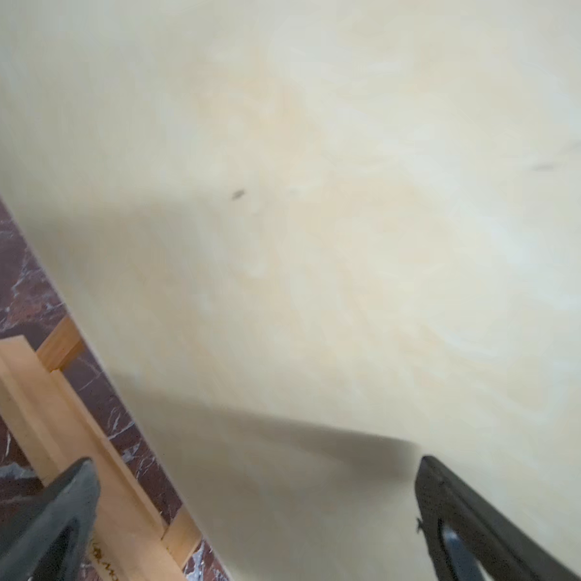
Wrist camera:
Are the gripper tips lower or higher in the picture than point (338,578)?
The gripper tips are higher in the picture.
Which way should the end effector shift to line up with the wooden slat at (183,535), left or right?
I'm going with left.
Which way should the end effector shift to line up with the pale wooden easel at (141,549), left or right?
I'm going with left.
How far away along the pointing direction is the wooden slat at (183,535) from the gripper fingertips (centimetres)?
About 4.4cm.
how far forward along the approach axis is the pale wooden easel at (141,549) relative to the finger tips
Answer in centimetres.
Something like 3.7cm.
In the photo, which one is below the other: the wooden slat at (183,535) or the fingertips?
The wooden slat at (183,535) appears below the fingertips in the photo.
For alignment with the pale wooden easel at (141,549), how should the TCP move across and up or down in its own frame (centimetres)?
You'd move 6.4cm left and 11.4cm down.
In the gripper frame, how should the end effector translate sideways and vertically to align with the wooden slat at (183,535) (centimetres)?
It's 4.2cm left and 11.3cm down in the gripper's frame.
